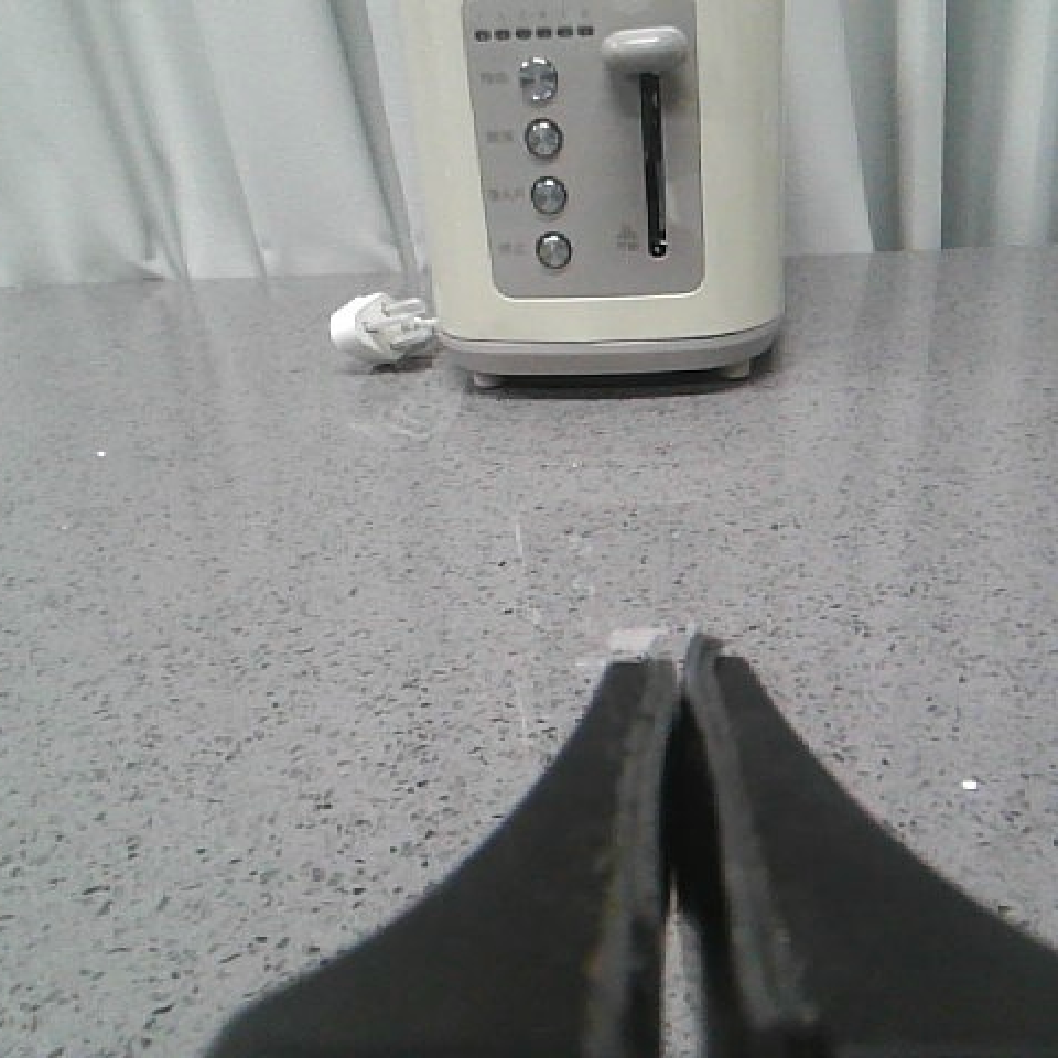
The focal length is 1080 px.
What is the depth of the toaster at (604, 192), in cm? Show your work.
Real size ≈ 13.9 cm
Endpoints: (424, 192), (781, 192)
Size in pixels = 781 - 424 = 357 px
Distance = focal length * real size / size in pixels = 1080 * 13.9 / 357 = 42.1 cm
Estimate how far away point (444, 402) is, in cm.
45.4
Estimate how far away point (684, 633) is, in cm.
28.3
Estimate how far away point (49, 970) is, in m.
0.192
